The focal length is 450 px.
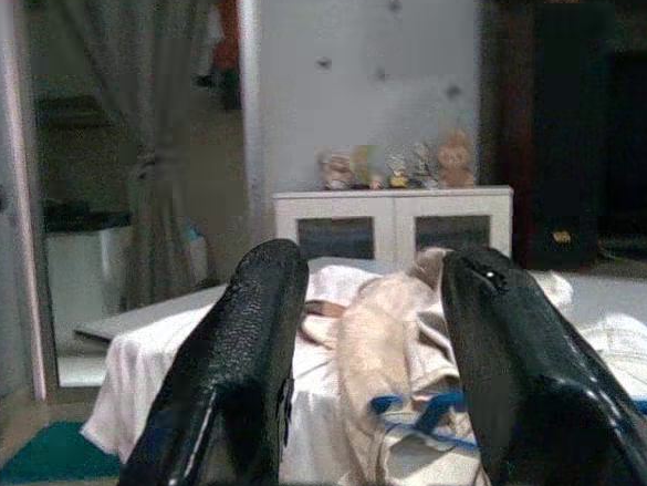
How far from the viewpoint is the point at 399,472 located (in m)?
0.350

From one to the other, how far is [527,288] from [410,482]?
0.333 m

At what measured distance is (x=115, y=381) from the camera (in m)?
0.622

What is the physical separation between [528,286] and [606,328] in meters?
0.532

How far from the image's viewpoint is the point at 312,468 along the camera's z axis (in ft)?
1.526

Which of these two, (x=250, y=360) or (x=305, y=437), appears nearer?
(x=250, y=360)

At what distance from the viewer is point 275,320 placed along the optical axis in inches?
2.69

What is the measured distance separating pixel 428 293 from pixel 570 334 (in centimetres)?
49.2

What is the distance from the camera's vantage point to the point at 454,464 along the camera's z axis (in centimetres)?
35.6

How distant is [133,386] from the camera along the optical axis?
1.962ft

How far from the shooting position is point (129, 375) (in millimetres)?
606

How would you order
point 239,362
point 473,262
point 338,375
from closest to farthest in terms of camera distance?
point 239,362 → point 473,262 → point 338,375

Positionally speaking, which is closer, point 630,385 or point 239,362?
point 239,362

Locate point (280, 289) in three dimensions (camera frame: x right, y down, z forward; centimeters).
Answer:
(-0.7, 0.8, 7.5)

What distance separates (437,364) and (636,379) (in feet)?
0.701

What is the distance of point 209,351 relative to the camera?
0.205 ft

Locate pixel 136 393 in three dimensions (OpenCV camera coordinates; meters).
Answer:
(-0.243, 0.196, 0.593)
